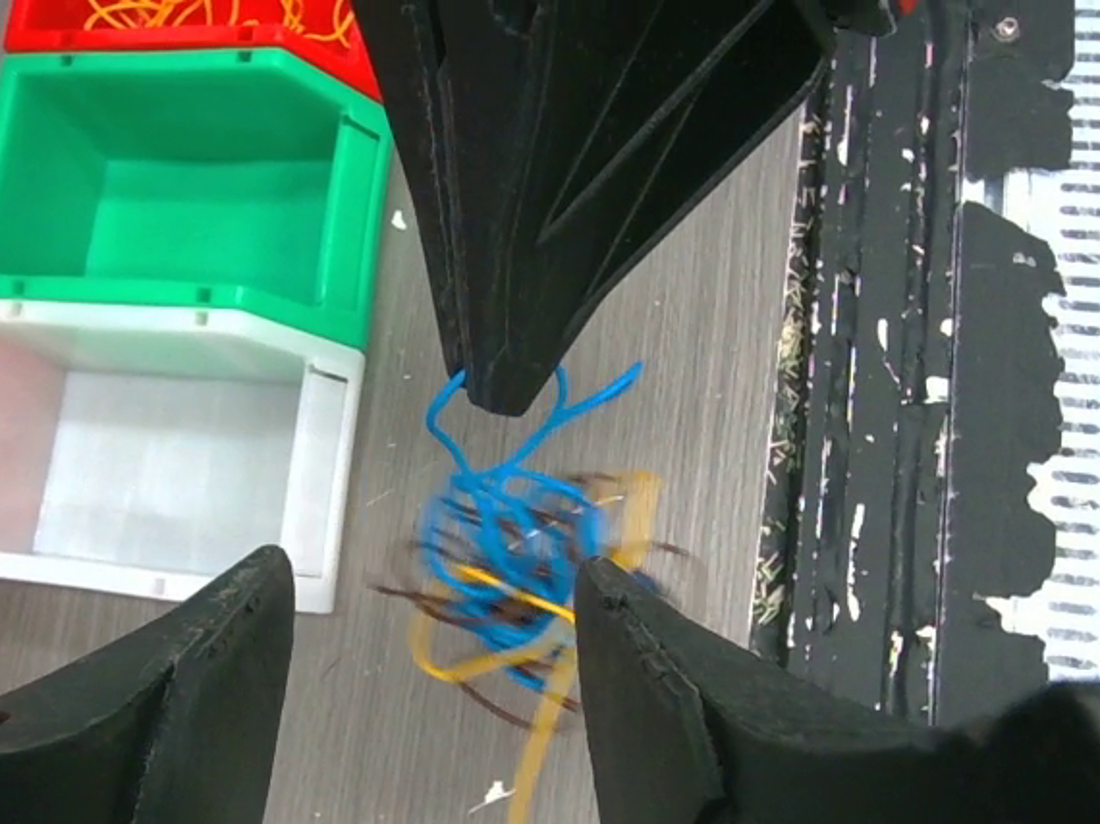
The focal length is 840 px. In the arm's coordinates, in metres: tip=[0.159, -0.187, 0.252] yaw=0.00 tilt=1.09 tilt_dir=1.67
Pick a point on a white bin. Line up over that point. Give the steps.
White bin: pixel (134, 452)
Spot straight below the gripper: (539, 614)
Offset right in the picture ≈ -0.205 m
Offset up in the picture ≈ 0.083 m
Picture right, in the arm's axes = (cos(yaw), sin(yaw)) = (cos(0.00), sin(0.00)) = (1.000, 0.000)
Picture up, in the arm's axes = (-sin(yaw), cos(yaw)) = (0.000, 1.000)
Move = offset right * picture right + offset up * picture up = -0.205 * (1.000, 0.000) + 0.083 * (0.000, 1.000) = (-0.205, 0.083) m
Target = tip + move = (0.159, -0.187) + (-0.205, 0.083) = (-0.046, -0.104) m
Distance to move = sqrt((-0.205)^2 + 0.083^2) = 0.221 m
Already lined up (within 0.02 m)? 0.221 >= 0.02, so no
